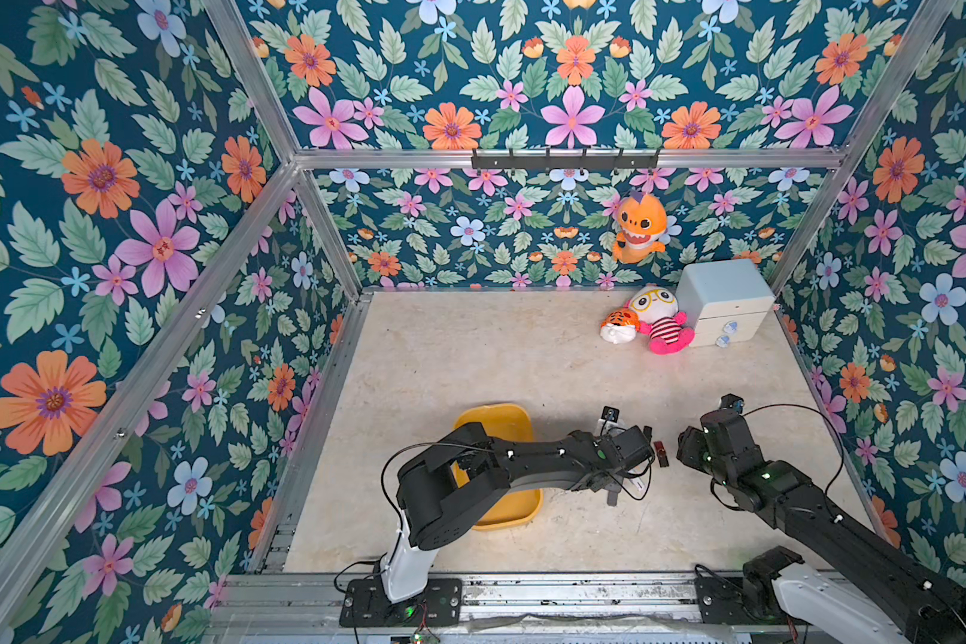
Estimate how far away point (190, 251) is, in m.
0.711
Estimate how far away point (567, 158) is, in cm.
94.0
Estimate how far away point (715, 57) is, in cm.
81.0
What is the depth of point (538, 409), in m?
0.997
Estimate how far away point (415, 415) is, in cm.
99.1
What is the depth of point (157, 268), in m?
0.647
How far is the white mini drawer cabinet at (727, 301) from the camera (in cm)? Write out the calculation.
Endpoints: (715, 260), (739, 342)
True span ≈ 21.0 cm
Span in the image = √((739 − 715)² + (342 − 260)²) = 85 px
Focal length ≈ 440 px
Depth = focal length × true span ÷ span in the image = 440 × 21.0 ÷ 85 = 108.7 cm
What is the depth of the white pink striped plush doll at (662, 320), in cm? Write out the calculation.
Endpoints: (643, 286), (680, 354)
True span ≈ 19.4 cm
Span in the image = √((680 − 643)² + (354 − 286)²) = 77 px
Depth = focal length × true span ÷ span in the image = 440 × 19.4 ÷ 77 = 110.9 cm
